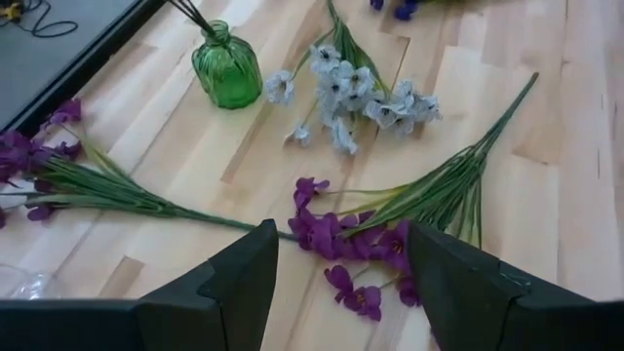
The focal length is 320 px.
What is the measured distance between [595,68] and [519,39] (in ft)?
0.29

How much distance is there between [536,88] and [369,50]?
196 mm

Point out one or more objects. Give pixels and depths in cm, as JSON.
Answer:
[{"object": "magenta sprig", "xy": [354, 240], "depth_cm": 26.0}]

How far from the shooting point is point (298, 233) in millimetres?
275

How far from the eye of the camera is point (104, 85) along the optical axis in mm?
387

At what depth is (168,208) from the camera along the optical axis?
0.962 feet

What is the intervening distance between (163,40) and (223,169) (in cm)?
23.4

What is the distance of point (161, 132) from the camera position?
34.7 centimetres

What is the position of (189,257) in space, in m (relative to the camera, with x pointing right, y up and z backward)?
(-0.109, -0.070, -0.275)

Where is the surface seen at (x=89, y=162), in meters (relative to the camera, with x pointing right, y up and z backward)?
(-0.238, 0.017, -0.330)

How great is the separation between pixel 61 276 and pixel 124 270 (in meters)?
0.06

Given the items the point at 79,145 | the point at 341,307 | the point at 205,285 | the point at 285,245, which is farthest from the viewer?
the point at 79,145

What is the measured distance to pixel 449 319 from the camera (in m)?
0.08

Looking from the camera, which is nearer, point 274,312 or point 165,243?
point 274,312

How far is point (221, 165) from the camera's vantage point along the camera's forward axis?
32.2 centimetres

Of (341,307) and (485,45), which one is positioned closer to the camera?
(341,307)

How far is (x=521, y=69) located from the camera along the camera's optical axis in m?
0.37

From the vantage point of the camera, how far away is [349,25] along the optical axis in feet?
1.38
